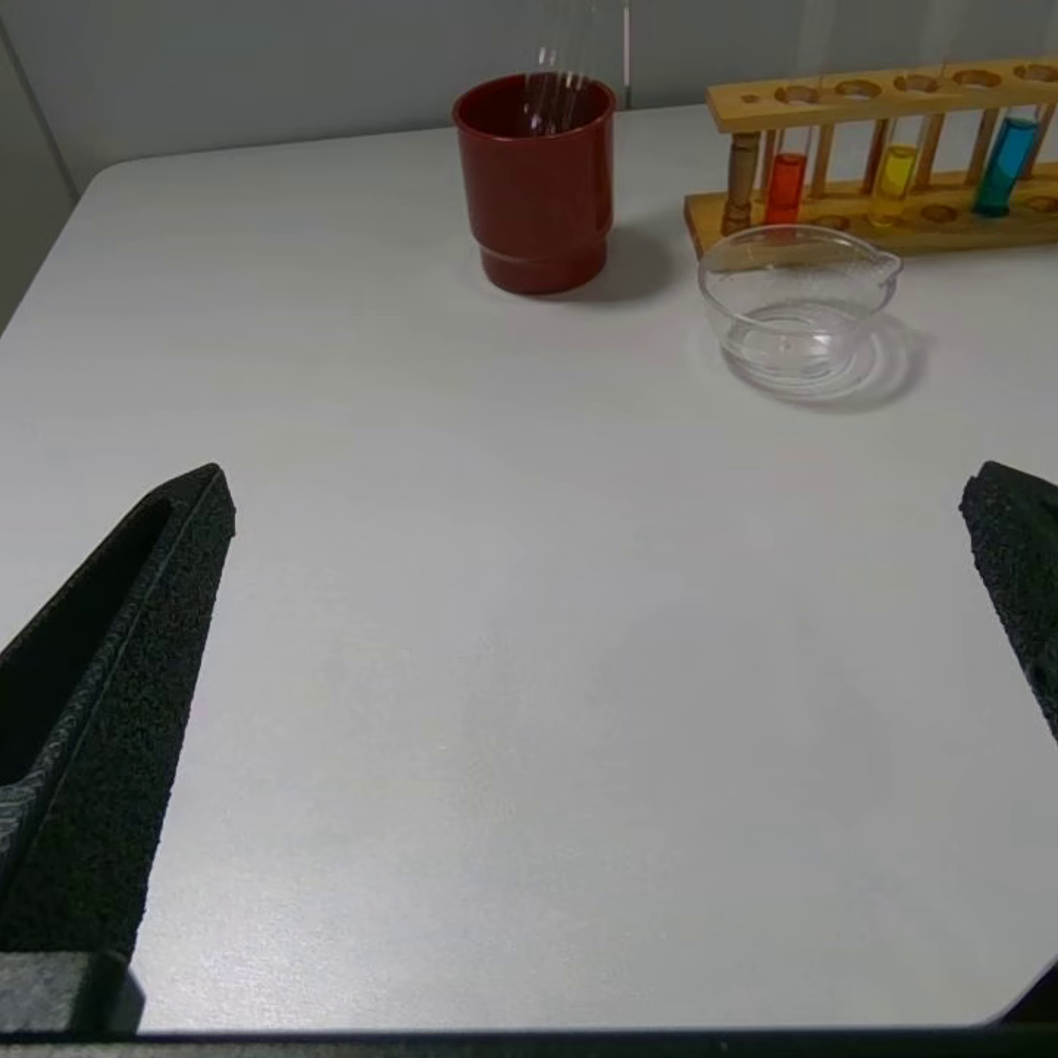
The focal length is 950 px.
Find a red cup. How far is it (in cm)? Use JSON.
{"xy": [535, 178], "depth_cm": 45.8}
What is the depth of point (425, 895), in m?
0.286
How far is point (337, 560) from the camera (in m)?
0.386
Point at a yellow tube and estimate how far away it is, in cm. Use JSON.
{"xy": [901, 156], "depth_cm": 49.3}
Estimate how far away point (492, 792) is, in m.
0.308
